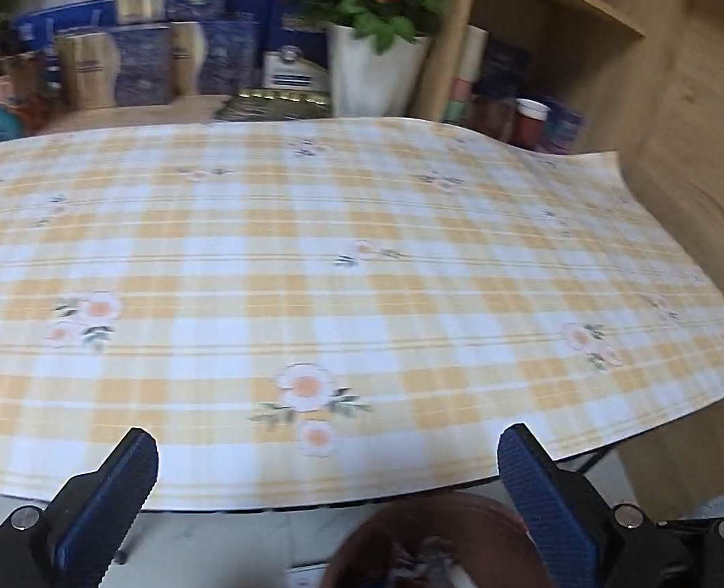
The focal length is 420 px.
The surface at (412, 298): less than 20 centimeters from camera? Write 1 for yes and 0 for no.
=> 0
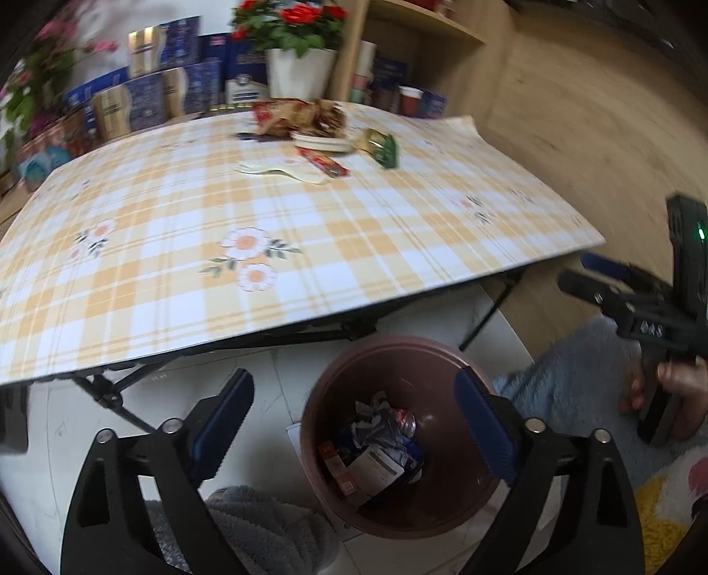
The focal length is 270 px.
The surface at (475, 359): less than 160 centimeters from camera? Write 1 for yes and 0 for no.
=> 1
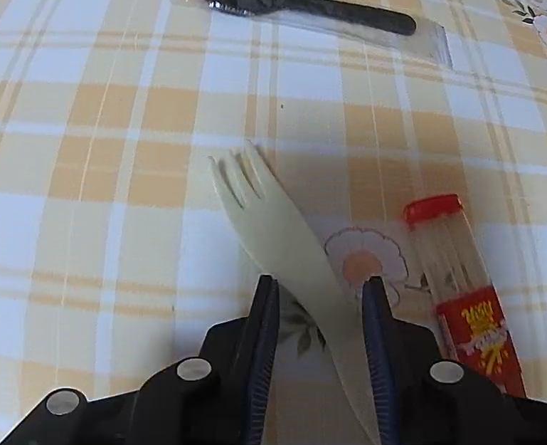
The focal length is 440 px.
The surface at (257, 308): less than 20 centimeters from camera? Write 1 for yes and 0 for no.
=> 1
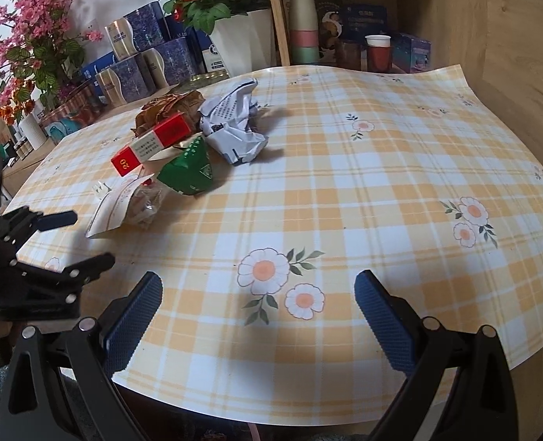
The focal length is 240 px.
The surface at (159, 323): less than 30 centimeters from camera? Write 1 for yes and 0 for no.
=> 1
